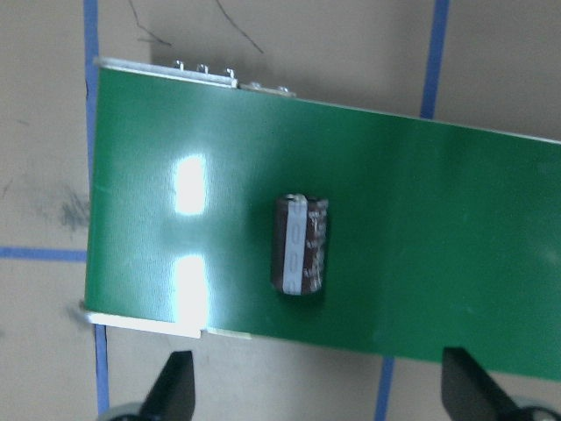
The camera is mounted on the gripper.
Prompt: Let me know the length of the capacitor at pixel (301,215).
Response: 0.059 metres

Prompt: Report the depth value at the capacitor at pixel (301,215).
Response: 0.231 metres

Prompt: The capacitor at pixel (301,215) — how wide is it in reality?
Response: 0.030 metres

